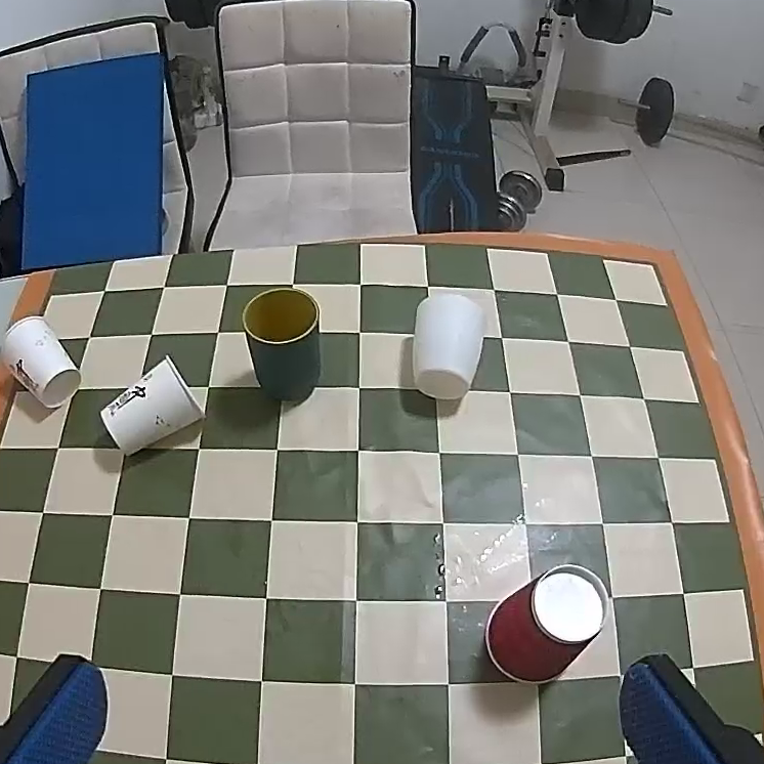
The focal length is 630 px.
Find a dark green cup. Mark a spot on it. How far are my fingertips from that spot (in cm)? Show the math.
Where the fingertips would meet: pixel (360, 641), depth: about 13.1 cm
Dark green cup: pixel (284, 317), depth: about 61.2 cm
Ahead = object depth - fingertip depth = 61.2 - 13.1 = 48.1 cm
Right of the fingertips: about -7.7 cm
Down from the fingertips: about -19.3 cm
Total distance = sqrt(ahead^2 + right^2 + down^2) = sqrt(48.1^2 + (-7.7)^2 + (-19.3)^2) = 52.4 cm
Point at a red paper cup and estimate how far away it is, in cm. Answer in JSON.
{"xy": [546, 623], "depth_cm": 45.0}
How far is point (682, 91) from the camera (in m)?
2.122
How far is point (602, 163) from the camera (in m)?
2.112
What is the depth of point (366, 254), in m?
0.769
